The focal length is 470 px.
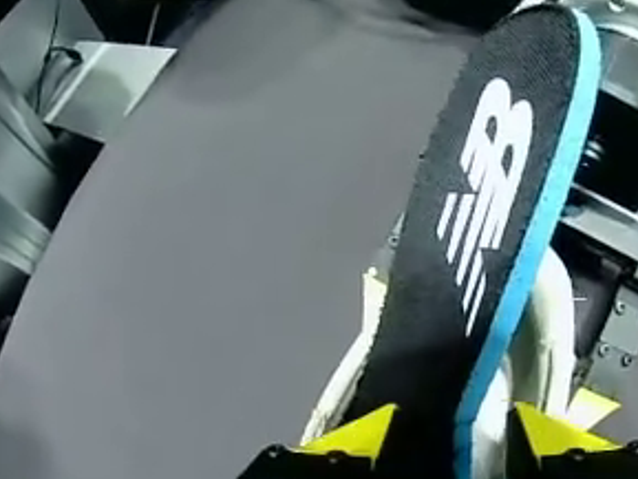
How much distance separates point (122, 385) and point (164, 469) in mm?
60

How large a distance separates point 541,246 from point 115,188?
1.111 ft

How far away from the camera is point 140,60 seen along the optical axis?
2.642 feet

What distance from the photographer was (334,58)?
340mm

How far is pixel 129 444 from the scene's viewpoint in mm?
255

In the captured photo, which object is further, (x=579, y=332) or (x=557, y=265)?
(x=579, y=332)

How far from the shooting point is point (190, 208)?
31.3 centimetres

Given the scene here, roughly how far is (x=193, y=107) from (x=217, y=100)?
22mm

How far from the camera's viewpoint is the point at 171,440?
24.9 centimetres

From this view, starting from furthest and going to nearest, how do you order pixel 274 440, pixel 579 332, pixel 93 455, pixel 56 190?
1. pixel 56 190
2. pixel 93 455
3. pixel 274 440
4. pixel 579 332

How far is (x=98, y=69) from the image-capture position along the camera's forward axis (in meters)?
0.849

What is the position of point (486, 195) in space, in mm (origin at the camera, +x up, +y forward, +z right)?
(10, 96, 36)

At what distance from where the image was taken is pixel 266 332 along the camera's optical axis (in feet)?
0.851

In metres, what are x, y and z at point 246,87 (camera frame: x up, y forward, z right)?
(0.117, 0.352, -0.062)

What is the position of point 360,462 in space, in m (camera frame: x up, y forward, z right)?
(-0.044, 0.085, 0.006)

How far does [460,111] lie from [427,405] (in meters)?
0.075

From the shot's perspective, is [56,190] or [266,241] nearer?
[266,241]

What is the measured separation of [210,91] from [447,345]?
320 mm

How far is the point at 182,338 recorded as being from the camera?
10.77 inches

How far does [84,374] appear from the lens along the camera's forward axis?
0.936 ft

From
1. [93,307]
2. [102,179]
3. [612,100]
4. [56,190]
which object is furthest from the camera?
[56,190]

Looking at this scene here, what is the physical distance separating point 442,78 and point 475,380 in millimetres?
262
